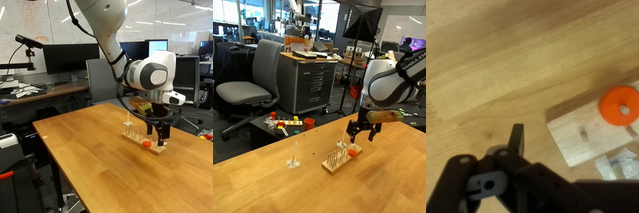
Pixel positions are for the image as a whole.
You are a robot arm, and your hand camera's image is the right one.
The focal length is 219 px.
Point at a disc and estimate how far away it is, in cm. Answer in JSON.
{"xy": [619, 117], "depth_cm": 19.5}
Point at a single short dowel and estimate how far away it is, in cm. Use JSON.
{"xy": [584, 136], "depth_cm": 20.9}
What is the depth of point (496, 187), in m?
0.116
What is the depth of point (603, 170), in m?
0.233
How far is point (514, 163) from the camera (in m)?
0.107
